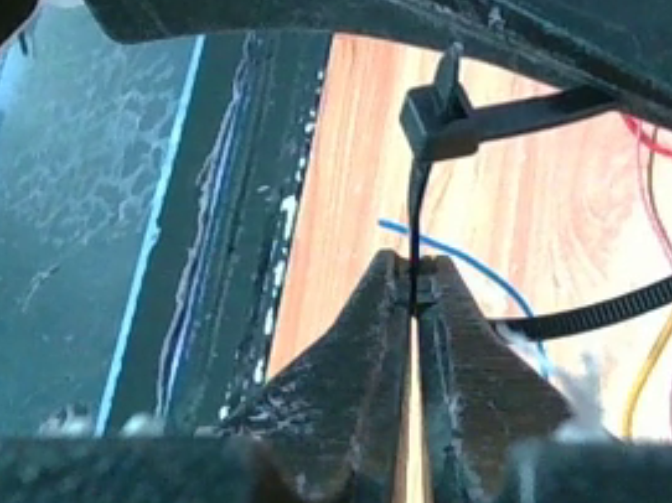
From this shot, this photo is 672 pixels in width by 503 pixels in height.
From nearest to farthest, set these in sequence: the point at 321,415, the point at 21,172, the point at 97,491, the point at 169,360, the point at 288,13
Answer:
the point at 97,491
the point at 321,415
the point at 288,13
the point at 169,360
the point at 21,172

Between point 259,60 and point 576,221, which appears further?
point 259,60

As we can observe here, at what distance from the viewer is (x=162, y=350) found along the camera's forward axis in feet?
1.563

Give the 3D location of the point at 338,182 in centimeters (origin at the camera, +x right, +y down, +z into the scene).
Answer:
(0.2, -3.0, 40.7)

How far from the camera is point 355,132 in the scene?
409 millimetres

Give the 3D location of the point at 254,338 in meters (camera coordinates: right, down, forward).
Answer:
(-0.034, 0.036, 0.420)

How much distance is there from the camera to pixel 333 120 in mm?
426

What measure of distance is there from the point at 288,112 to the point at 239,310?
0.095 metres

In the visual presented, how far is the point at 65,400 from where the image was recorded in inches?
21.09

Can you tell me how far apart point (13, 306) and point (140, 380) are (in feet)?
0.633

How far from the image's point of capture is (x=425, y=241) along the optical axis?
0.353 meters

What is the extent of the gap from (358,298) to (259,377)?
0.942 ft

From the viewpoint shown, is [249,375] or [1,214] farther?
[1,214]

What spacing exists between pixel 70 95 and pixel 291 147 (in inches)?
11.62

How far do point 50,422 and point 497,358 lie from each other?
0.478 m

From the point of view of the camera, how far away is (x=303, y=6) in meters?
0.154

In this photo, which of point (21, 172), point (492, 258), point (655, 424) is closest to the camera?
point (655, 424)

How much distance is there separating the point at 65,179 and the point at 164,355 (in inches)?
8.42

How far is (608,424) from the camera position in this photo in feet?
0.892

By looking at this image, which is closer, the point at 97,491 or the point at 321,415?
the point at 97,491

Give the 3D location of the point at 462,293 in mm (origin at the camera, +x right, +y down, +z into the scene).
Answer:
(17, 5, 128)

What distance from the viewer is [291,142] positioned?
17.63 inches

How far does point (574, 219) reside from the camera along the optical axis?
303 millimetres
